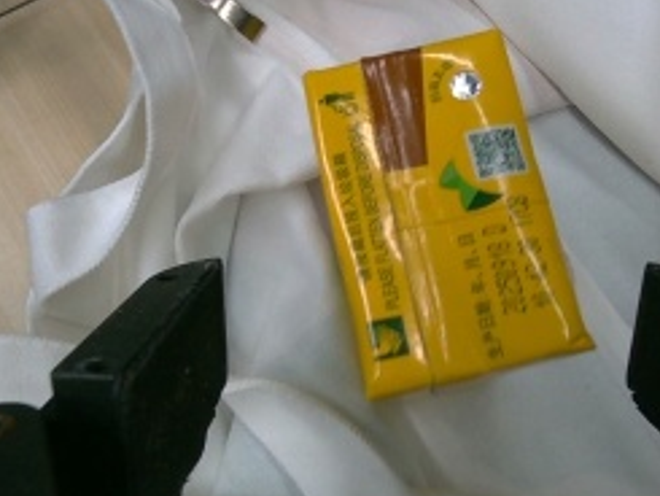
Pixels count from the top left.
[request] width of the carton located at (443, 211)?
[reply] 1.5 inches
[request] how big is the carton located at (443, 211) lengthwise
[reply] 2.4 inches
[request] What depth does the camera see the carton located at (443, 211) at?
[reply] 4.1 inches
